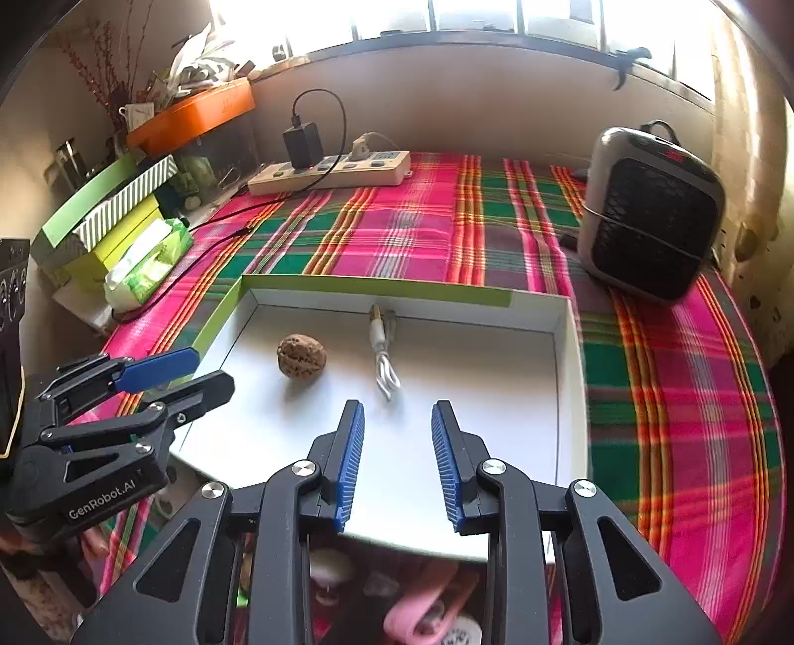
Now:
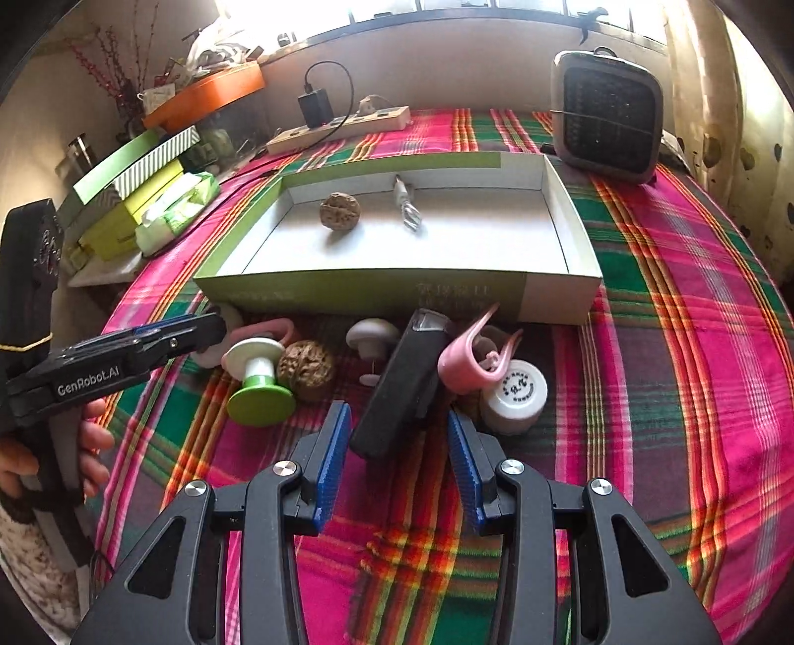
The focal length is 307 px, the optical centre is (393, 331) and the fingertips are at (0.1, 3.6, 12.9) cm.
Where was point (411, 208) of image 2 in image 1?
[387, 367]
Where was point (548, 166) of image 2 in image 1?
[567, 314]
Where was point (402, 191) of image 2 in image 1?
[379, 335]
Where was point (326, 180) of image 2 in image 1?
[294, 289]
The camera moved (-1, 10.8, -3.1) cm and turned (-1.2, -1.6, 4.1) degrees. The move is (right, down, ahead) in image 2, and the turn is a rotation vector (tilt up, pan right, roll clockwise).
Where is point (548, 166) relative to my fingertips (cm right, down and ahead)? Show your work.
In image 1: (567, 314)
Lens distortion: too large to triangulate
Depth by eye ≈ 18.6 cm
Right of the camera ≈ 11.7 cm
Down from the camera ≈ -12.5 cm
Offset = (right, down, depth) - fingertips = (11.7, -12.5, 18.6) - (0.1, 3.6, 12.9) = (11.6, -16.1, 5.7) cm
If I closed now, would that point be between the fingertips? no
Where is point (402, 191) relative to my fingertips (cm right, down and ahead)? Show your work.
In image 1: (379, 335)
Lens distortion: too large to triangulate
Depth by eye ≈ 21.9 cm
Right of the camera ≈ 0.7 cm
Down from the camera ≈ -10.8 cm
Offset = (right, down, depth) - fingertips = (0.7, -10.8, 21.9) - (0.1, 3.6, 12.9) = (0.6, -14.4, 9.0) cm
If I closed now, would that point be between the fingertips? no
